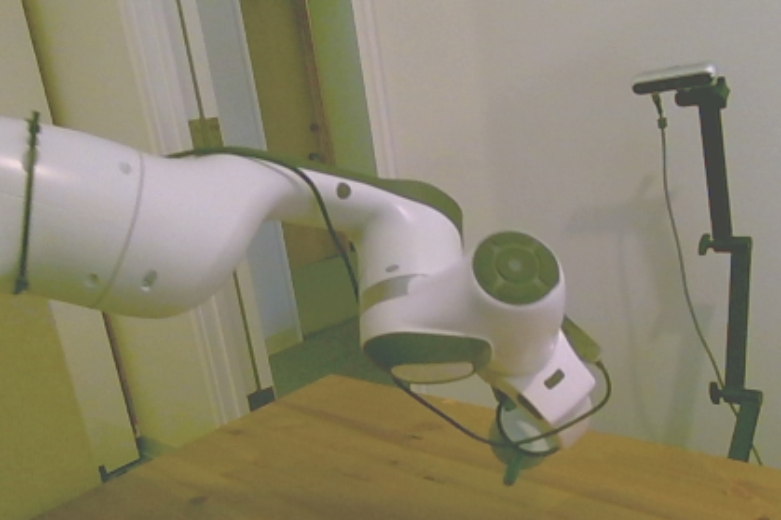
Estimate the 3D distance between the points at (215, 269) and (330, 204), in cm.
14.9
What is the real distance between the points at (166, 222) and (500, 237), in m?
0.26
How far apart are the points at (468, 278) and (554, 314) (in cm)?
7.7
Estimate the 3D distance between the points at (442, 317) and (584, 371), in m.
0.18
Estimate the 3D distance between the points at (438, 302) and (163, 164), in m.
0.23
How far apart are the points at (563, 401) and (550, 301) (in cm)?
14.3
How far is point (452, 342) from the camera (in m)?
0.60
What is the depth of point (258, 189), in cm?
52.6
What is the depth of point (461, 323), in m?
0.59
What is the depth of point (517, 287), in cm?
56.8
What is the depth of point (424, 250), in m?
0.63
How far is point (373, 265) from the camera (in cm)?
63.4
